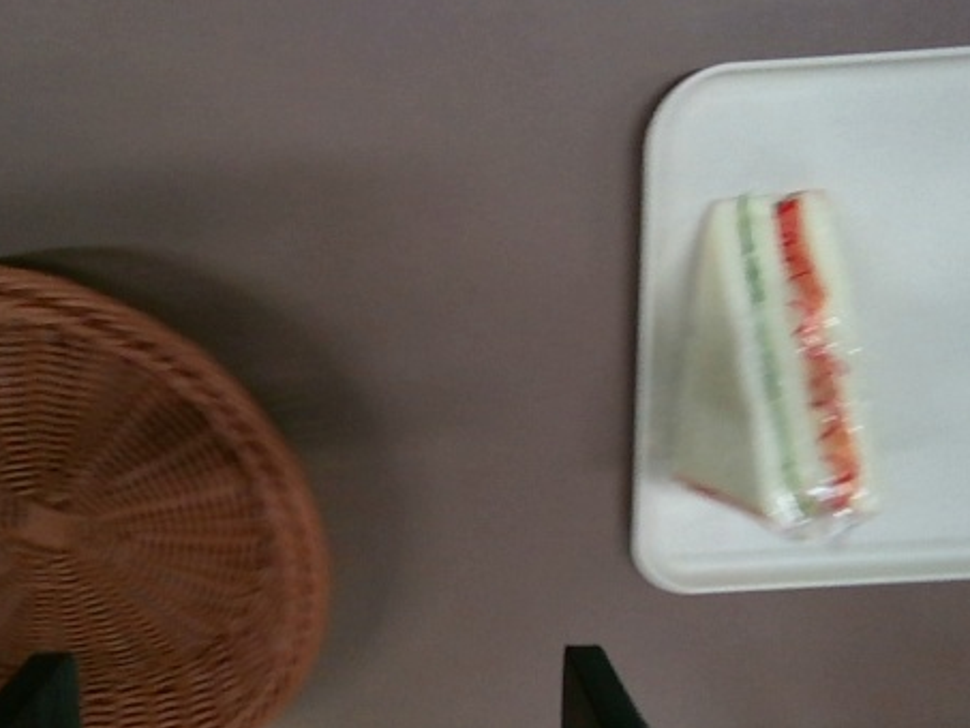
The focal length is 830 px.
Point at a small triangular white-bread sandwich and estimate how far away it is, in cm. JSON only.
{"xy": [771, 431], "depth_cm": 32.8}
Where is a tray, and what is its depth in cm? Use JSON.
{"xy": [958, 157], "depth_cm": 36.3}
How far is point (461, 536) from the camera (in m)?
0.446
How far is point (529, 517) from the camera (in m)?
0.441
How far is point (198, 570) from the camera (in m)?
0.439
